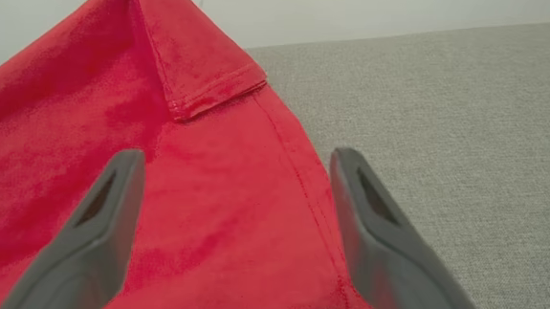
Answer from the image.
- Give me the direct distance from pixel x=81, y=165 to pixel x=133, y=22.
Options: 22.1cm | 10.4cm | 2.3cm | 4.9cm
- 10.4cm
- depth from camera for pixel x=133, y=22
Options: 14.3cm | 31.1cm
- 31.1cm
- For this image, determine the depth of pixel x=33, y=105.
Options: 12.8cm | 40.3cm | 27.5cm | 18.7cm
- 27.5cm
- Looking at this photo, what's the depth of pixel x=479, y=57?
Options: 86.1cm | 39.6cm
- 39.6cm
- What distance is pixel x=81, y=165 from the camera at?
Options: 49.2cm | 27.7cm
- 27.7cm
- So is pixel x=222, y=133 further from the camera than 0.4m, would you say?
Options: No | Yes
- No
